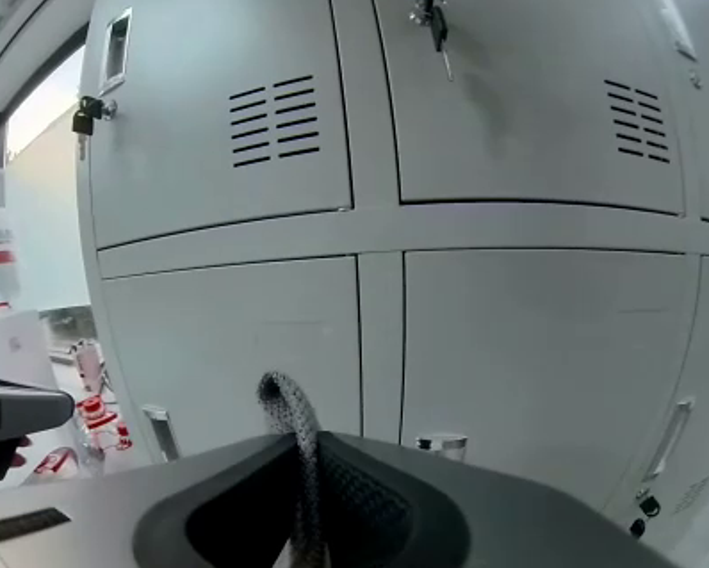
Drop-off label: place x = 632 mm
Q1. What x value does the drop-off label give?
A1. 632 mm

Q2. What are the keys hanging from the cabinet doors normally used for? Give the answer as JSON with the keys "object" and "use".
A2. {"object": "keys", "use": "locking and unlocking the cabinet doors"}

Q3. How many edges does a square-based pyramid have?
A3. Eight edges

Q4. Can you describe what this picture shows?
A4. A gripper holds a speckled grey, cord-like item in front of grey metal lockers, some with keys in their locks, with red and white items off to the left.

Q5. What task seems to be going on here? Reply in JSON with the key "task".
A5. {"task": "holding a speckled grey cord or strip of fabric in the gripper in front of metal lockers"}

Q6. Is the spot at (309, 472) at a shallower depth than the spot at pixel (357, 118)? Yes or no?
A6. yes

